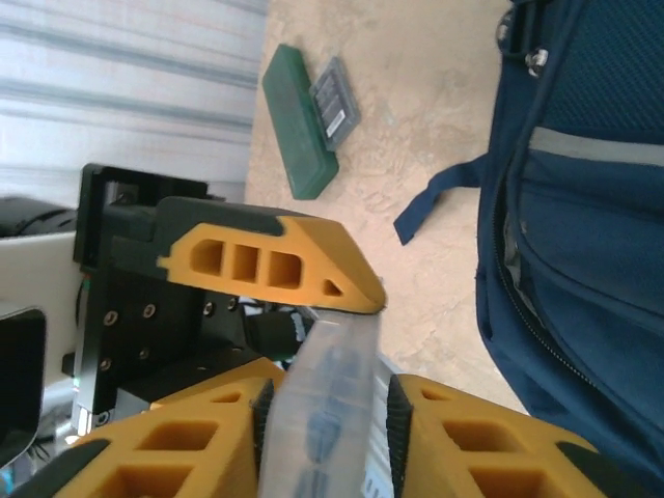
deeper of the case at [296, 120] and point [73, 157] ... Point [73, 157].
spatial distance the case at [296, 120] to point [73, 157] ... 14.3 inches.
direct distance point [171, 444]–point [139, 162] ... 26.2 inches.
point [89, 255] minus point [171, 444] depth ... 2.6 inches.
d(point [21, 46], point [89, 255]) ... 22.2 inches.
distance from camera to point [139, 162] ... 25.7 inches.
point [21, 46] minus point [267, 390] depth ... 17.4 inches.
